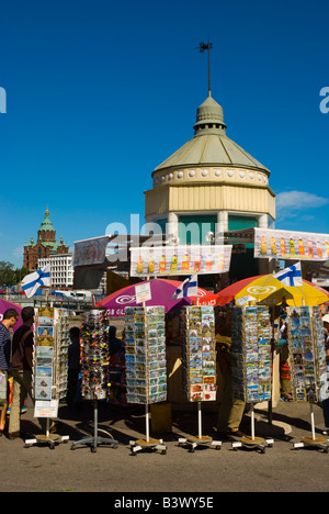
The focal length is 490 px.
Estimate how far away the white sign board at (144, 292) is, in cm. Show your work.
Endpoints: (143, 282), (143, 303)
Real size ≈ 32.4 cm
Apparent size = 303 - 282 = 21 px
Depth = focal length · real size / apparent size = 490 · 32.4 / 21 = 756.0 cm
